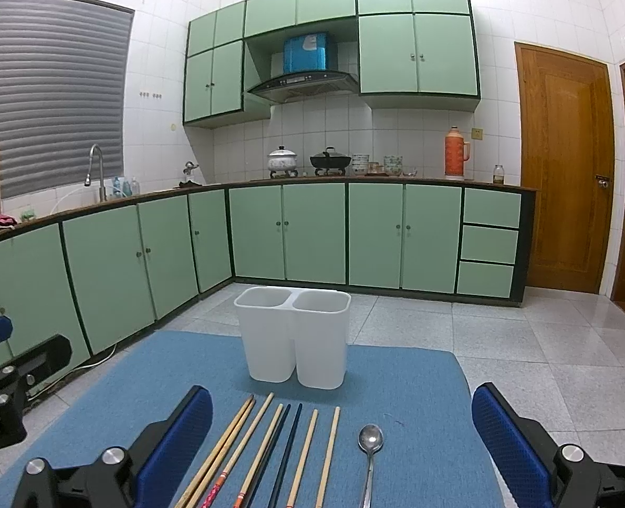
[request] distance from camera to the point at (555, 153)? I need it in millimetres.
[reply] 1912 millimetres
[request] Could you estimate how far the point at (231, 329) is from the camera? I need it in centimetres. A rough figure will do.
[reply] 175 centimetres
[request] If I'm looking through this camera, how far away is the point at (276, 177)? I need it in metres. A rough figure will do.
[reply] 2.42 metres
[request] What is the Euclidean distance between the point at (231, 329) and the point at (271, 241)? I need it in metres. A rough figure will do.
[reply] 0.82 metres
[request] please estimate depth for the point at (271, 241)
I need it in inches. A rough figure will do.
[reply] 93 inches
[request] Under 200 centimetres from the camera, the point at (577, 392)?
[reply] Yes
